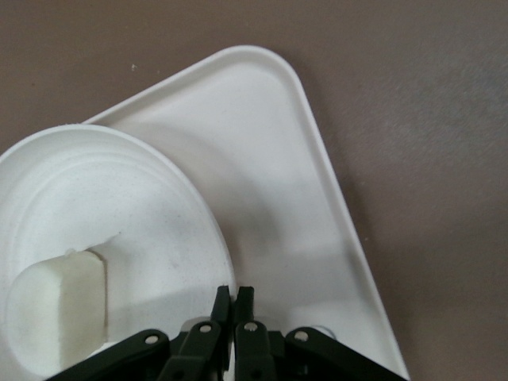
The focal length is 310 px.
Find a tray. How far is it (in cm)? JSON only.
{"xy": [232, 119], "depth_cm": 17.0}
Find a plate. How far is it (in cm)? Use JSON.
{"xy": [83, 186], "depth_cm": 18.5}
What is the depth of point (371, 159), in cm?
15.8
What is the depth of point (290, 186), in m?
0.167
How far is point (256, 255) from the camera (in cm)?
17.4
